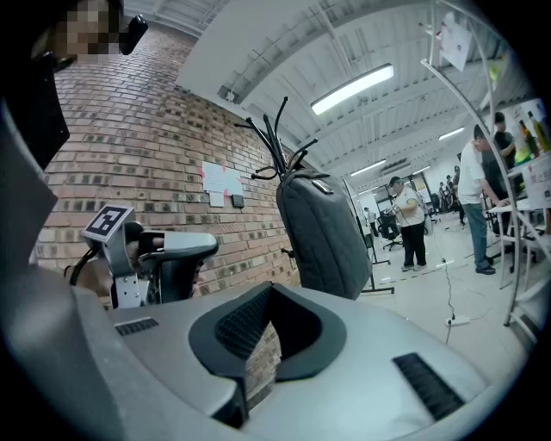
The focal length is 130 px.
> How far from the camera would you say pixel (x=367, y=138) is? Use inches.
97.6
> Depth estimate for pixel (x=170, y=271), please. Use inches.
5.7
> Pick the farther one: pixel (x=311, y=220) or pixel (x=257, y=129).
pixel (x=257, y=129)
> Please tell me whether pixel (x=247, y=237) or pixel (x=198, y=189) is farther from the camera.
pixel (x=247, y=237)
